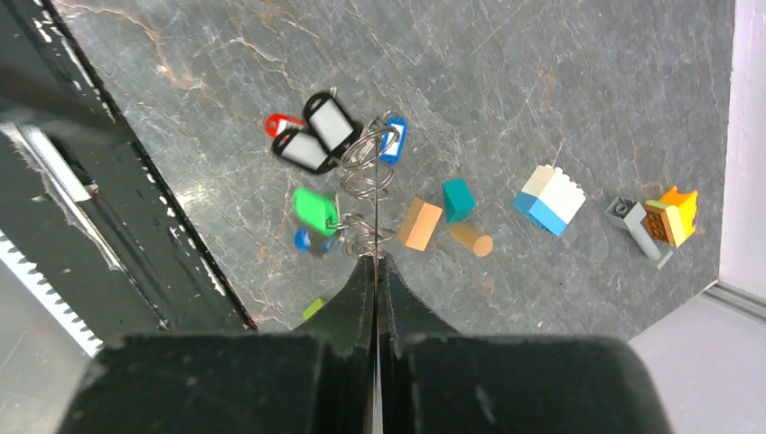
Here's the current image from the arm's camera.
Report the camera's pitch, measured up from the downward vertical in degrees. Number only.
28

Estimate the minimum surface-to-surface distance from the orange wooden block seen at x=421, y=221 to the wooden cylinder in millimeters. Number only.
38

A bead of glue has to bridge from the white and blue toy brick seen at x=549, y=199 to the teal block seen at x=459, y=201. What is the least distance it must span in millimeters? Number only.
65

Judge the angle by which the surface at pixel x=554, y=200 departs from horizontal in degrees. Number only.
3

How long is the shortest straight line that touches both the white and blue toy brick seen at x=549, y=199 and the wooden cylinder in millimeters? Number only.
62

